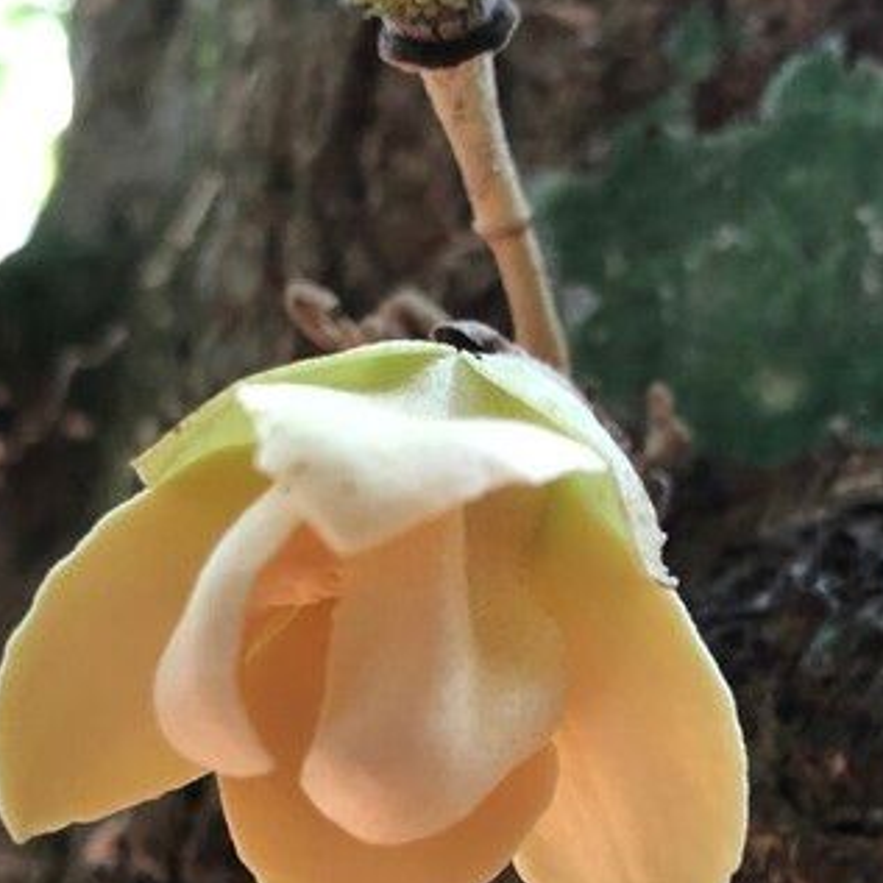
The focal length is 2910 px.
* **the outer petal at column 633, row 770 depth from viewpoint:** 185 mm
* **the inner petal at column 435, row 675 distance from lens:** 174 mm
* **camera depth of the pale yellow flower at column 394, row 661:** 175 mm
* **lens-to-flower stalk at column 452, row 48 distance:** 193 mm
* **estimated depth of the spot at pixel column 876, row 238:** 241 mm
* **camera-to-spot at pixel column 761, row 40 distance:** 253 mm
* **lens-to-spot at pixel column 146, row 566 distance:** 188 mm
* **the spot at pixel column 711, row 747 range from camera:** 182 mm
